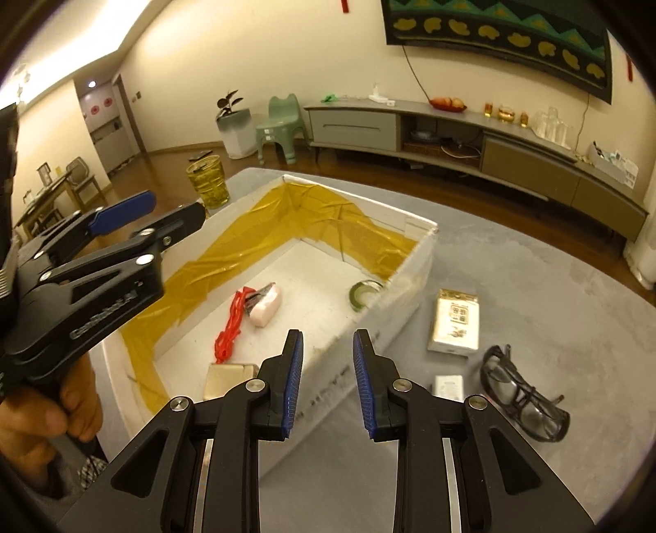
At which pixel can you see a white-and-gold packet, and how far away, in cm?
(455,322), 24.7 cm

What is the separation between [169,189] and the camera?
205.2cm

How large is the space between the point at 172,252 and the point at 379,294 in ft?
0.781

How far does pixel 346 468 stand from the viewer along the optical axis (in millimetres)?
185

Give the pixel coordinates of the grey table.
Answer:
(553, 287)

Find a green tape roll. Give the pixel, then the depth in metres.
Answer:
(361, 290), 0.319 metres

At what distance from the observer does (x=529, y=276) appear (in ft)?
0.973

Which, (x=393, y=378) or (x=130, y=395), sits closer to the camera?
(x=393, y=378)

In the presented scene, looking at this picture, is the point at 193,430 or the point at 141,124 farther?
the point at 141,124

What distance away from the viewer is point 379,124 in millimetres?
1262

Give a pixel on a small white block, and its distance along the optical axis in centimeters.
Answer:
(449,386), 20.6 centimeters

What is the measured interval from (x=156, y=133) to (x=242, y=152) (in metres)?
2.662

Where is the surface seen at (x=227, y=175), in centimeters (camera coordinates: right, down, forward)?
(-82.4, -82.0, 193.7)

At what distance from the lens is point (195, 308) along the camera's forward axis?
31.4cm

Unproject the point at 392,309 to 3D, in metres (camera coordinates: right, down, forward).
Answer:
(0.057, 0.031, 0.204)

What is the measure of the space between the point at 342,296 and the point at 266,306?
9.7 cm

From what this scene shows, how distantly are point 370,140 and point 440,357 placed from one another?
1.443 meters

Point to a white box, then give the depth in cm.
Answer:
(404,287), 20.1 cm

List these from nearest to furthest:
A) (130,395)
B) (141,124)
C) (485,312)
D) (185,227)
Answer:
(185,227) < (130,395) < (485,312) < (141,124)

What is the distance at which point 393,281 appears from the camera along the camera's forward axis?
0.573ft

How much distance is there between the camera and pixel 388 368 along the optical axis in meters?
0.091

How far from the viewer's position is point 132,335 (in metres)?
0.240
